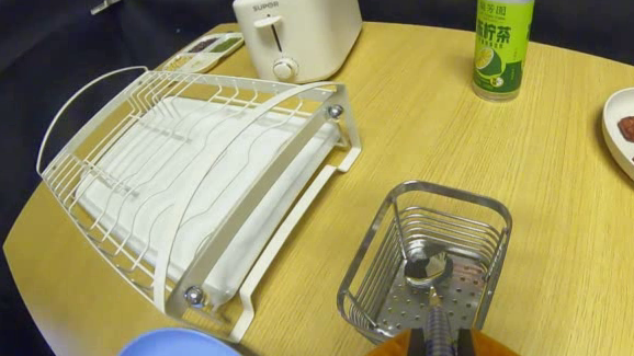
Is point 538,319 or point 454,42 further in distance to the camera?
point 454,42

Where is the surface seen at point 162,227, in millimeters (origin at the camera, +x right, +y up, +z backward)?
(-176, -57, -372)

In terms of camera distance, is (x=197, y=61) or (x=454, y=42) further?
(x=197, y=61)

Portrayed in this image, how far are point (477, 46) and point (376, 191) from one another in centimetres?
22.1

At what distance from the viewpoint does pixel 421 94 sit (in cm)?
42.5

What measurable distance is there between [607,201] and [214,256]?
0.333 meters

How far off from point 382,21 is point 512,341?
2.248 ft

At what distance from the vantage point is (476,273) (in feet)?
0.790

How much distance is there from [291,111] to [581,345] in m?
0.413

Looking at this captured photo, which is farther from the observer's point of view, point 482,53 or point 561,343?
point 482,53

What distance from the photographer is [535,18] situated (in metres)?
0.490

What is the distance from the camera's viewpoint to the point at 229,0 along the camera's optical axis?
0.830 m

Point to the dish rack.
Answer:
(194,181)

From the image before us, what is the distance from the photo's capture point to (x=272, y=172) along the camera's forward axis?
11.03 inches

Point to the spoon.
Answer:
(437, 335)

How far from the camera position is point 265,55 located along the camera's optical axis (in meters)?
0.460

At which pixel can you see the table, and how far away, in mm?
(613, 279), 195 mm

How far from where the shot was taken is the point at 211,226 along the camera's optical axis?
35.2 cm

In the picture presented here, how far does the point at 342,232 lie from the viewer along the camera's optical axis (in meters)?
0.311

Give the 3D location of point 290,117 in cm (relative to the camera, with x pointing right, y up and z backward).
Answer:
(-3.6, 8.3, -43.5)

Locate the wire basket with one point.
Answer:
(427, 257)
